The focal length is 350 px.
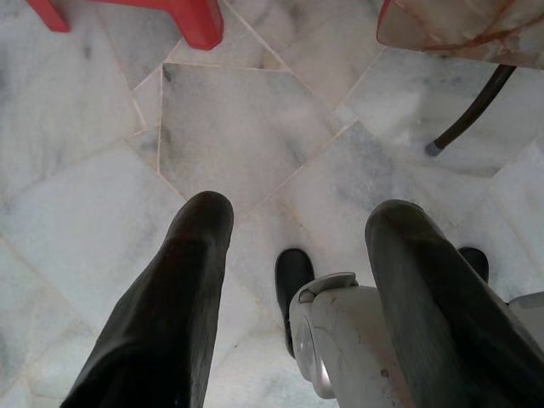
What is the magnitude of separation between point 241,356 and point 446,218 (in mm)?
464

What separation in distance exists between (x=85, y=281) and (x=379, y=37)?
2.100ft

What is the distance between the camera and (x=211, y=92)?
665 millimetres

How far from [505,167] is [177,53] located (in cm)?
66.6

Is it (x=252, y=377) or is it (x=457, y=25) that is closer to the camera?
(x=457, y=25)

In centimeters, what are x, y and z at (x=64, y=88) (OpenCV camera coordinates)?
(-40.3, -21.9, 67.3)

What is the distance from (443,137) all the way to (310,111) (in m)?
0.242

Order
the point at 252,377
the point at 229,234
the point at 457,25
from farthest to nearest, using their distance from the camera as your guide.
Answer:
the point at 252,377
the point at 457,25
the point at 229,234

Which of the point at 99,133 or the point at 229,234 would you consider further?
the point at 99,133

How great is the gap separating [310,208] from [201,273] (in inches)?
23.21

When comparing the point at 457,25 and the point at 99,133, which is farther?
the point at 99,133

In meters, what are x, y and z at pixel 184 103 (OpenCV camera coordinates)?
(-0.167, -0.188, 0.665)

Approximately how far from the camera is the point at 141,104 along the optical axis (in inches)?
26.24

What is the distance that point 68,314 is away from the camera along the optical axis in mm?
654

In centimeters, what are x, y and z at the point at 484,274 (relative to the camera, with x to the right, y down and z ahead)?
(39.4, 13.6, 63.5)

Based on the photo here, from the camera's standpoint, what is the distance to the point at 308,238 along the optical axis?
650mm

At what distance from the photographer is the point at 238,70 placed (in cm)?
66.7

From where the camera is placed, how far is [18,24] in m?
0.681

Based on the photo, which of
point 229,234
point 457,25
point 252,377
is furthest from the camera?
point 252,377

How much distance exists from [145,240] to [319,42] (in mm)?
504

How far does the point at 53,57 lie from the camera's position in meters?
0.676

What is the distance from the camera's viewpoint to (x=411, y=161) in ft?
2.155

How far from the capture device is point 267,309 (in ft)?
2.110
